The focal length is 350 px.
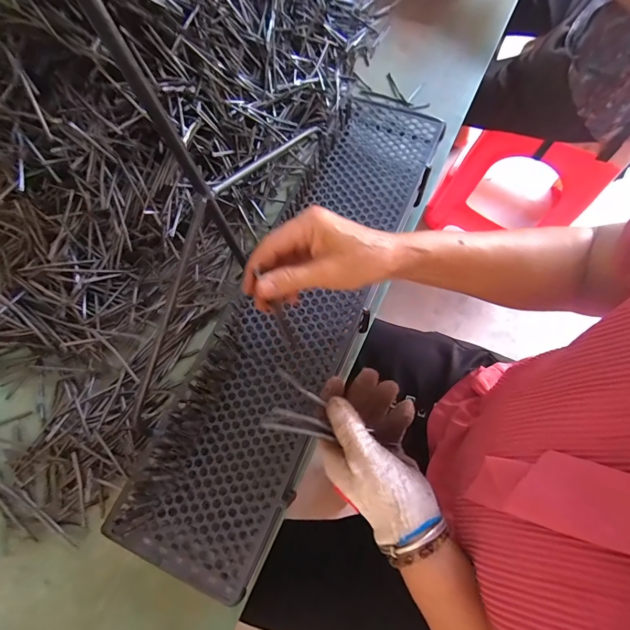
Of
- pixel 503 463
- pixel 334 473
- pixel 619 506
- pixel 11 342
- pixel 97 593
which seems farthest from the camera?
pixel 11 342

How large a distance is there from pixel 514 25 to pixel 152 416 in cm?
127.3

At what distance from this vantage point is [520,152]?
84.1 cm

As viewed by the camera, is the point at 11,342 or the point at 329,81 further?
the point at 329,81

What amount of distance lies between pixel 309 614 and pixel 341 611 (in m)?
0.045

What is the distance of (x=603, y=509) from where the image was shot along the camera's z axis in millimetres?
202

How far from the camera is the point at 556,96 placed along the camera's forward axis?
67.2cm

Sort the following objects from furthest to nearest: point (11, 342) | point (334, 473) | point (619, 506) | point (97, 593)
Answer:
point (11, 342) → point (97, 593) → point (334, 473) → point (619, 506)

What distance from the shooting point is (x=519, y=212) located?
128.8cm

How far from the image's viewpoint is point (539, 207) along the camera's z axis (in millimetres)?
1255

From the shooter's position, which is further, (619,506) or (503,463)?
(503,463)

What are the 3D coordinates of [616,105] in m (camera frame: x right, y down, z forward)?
(0.558, -0.387, 0.653)

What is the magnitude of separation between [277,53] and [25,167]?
41.0cm

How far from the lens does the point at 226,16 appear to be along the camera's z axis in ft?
1.702

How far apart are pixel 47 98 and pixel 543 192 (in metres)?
1.500

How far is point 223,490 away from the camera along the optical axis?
13.40 inches

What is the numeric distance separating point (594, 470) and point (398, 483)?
127mm

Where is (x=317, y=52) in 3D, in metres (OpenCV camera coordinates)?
(0.004, -0.457, 0.615)

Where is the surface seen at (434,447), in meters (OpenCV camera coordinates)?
(0.141, 0.157, 0.419)

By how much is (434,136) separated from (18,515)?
0.700 meters

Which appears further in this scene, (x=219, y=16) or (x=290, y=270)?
(x=219, y=16)

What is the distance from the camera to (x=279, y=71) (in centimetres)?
57.9

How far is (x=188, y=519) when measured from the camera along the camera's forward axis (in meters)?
0.333
